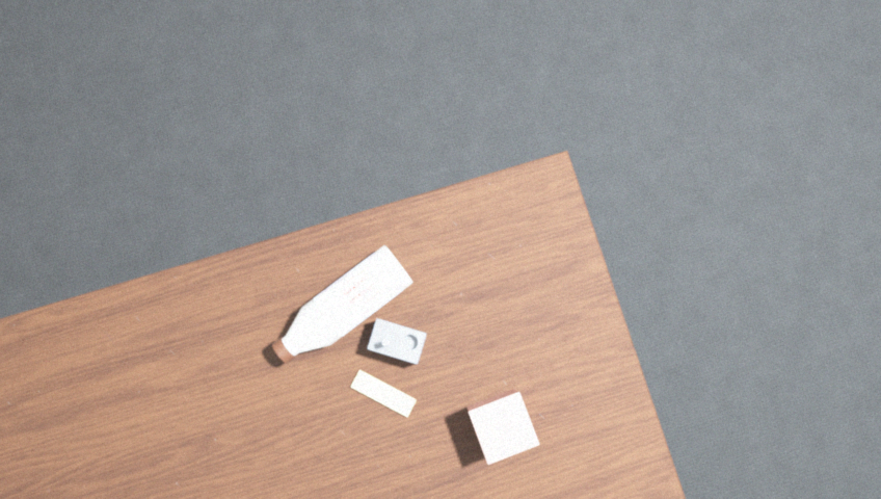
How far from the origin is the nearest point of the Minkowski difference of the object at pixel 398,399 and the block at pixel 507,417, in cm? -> 6
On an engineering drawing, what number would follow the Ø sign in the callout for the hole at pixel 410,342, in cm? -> 2
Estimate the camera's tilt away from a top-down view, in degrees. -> 8
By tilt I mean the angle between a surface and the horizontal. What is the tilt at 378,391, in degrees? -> 0
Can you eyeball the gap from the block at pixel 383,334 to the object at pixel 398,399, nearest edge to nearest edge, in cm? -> 3
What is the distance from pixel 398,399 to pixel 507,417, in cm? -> 14
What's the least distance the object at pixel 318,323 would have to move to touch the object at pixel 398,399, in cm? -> 5
